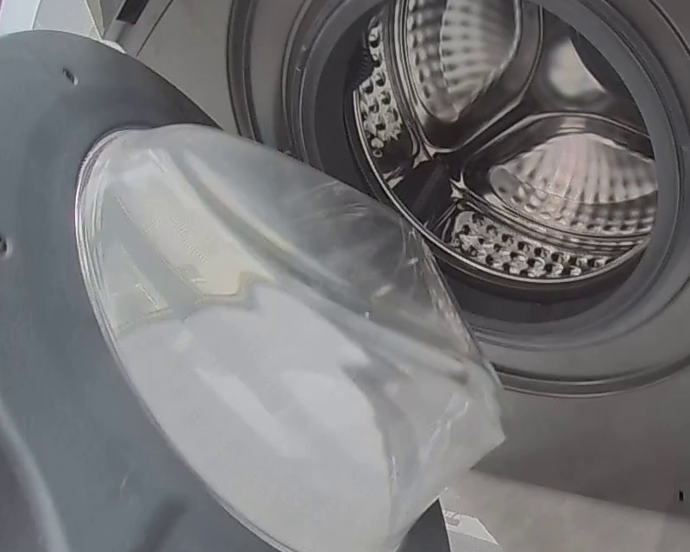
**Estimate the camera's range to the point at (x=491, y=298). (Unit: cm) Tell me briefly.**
Close to 44.8 cm.

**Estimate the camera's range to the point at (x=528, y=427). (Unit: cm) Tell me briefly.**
Close to 47.3 cm.

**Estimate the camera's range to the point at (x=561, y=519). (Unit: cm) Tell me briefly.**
Close to 49.8 cm.

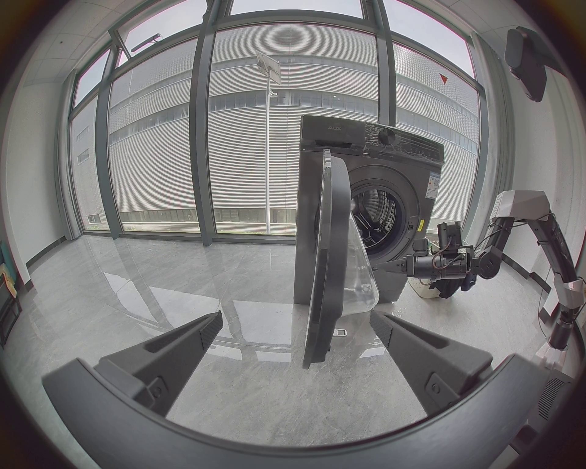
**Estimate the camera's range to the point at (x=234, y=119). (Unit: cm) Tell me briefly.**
Close to 104.9 cm.

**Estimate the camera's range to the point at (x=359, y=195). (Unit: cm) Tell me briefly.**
Close to 57.1 cm.

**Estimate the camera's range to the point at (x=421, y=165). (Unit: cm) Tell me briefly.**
Close to 46.9 cm.

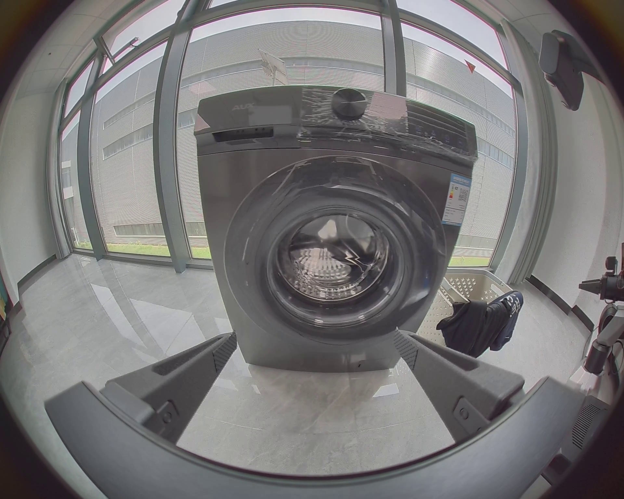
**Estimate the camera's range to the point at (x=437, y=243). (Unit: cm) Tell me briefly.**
Close to 28.6 cm.

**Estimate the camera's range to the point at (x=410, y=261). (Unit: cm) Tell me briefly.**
Close to 32.2 cm.

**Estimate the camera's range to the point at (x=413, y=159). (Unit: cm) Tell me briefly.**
Close to 25.9 cm.

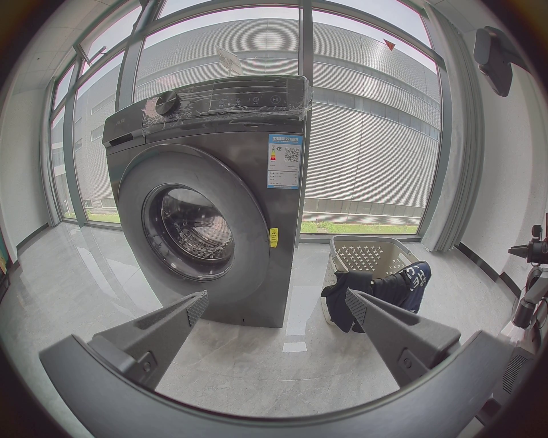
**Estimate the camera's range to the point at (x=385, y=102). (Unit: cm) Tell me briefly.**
Close to 79.4 cm.

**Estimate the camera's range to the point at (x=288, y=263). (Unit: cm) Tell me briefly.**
Close to 39.1 cm.

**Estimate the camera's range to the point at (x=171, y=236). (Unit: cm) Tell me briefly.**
Close to 47.2 cm.

